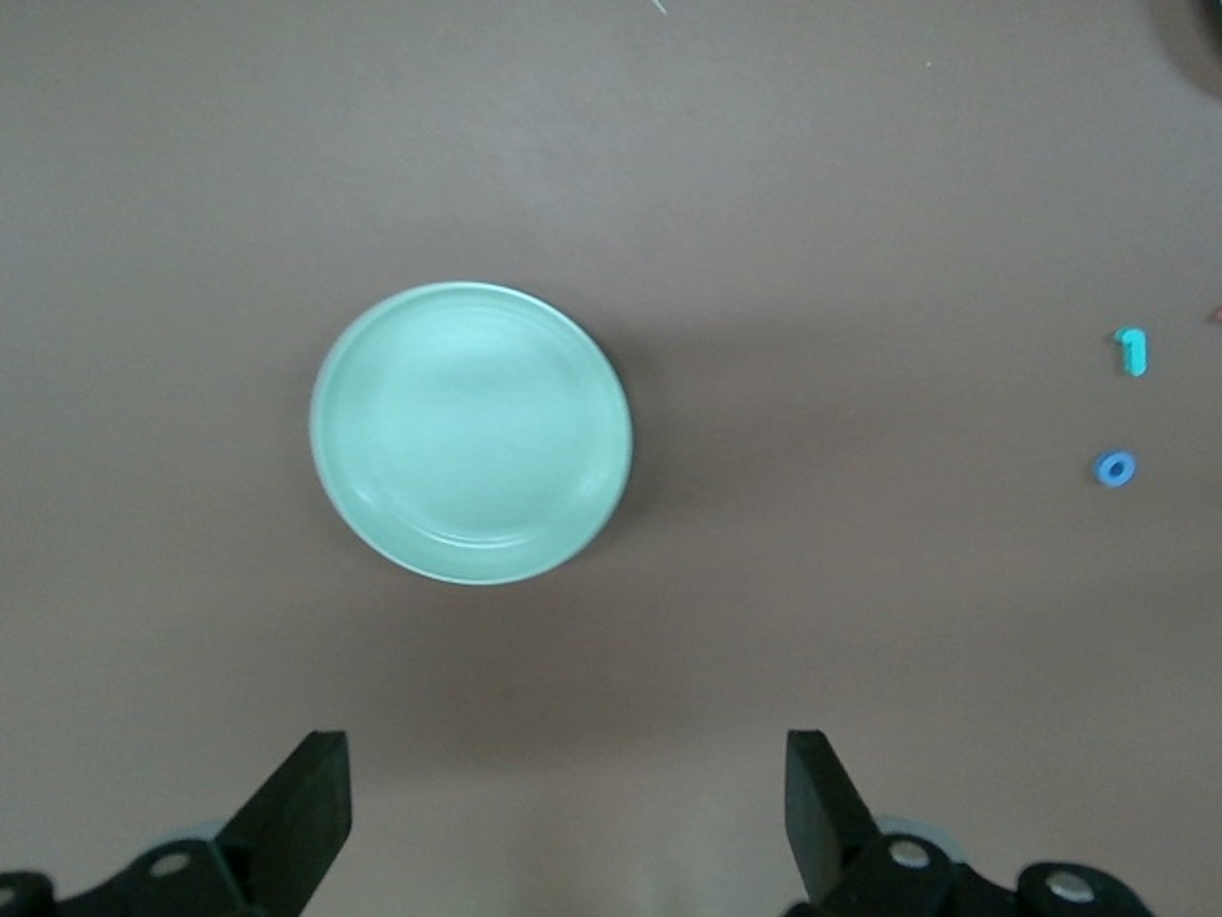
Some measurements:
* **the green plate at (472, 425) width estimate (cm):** 19.9
